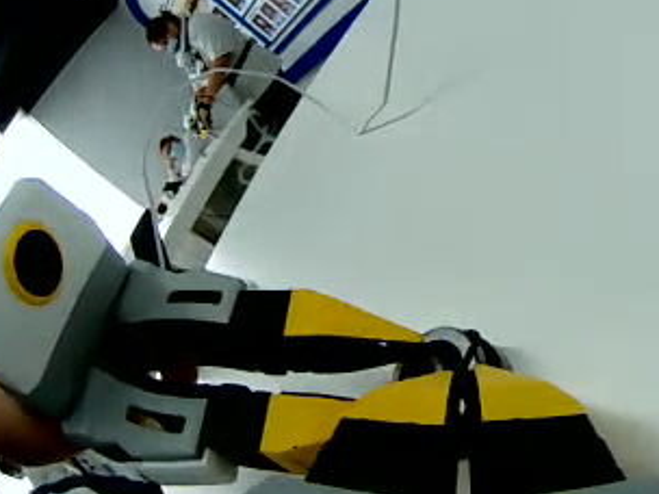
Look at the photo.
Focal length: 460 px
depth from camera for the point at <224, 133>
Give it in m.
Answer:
It's about 2.114 m away.
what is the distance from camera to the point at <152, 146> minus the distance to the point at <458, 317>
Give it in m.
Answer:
Roughly 3.947 m farther from the camera.
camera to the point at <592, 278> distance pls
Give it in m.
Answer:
0.126 m, roughly.
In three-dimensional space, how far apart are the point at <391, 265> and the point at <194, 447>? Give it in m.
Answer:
Roughly 0.142 m.
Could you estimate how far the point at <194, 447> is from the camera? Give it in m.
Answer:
Around 0.129 m.
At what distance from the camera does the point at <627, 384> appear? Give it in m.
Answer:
The depth is 0.100 m.
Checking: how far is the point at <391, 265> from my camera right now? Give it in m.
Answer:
The point at <391, 265> sits about 0.237 m away.
